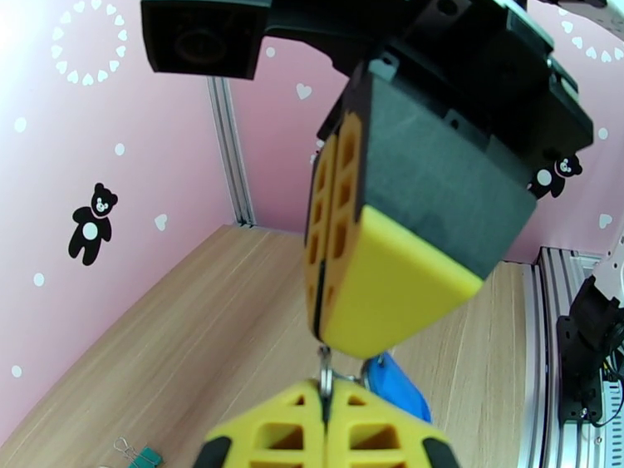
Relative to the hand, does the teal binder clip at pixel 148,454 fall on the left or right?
left
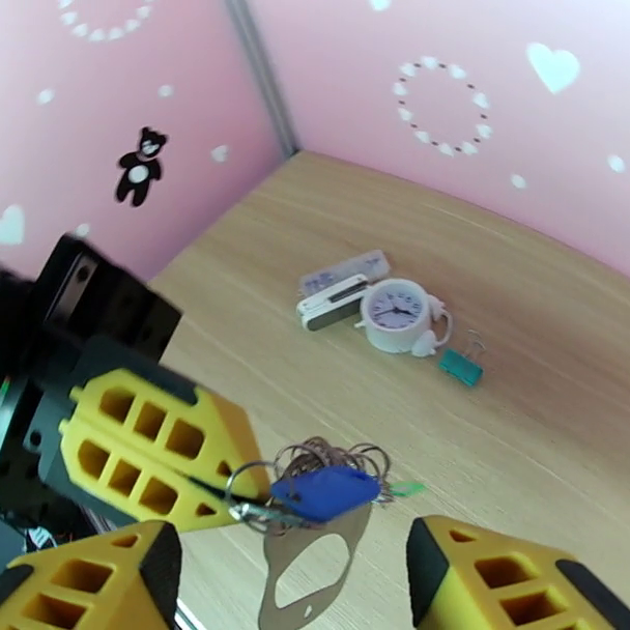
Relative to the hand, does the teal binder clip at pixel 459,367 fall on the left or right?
right
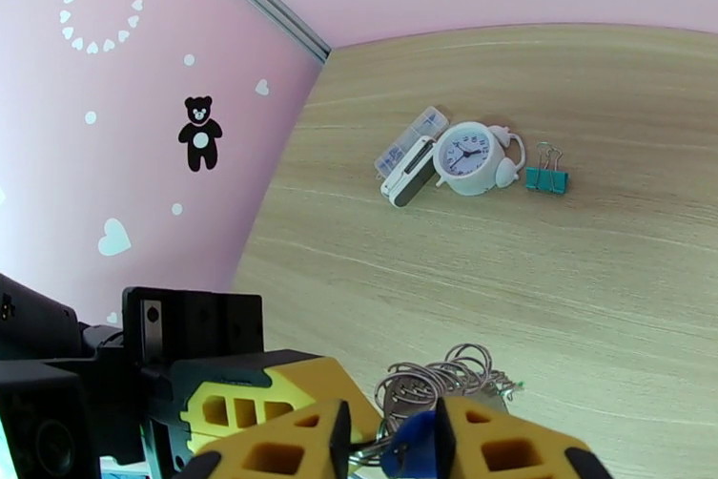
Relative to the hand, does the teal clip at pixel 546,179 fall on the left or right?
right
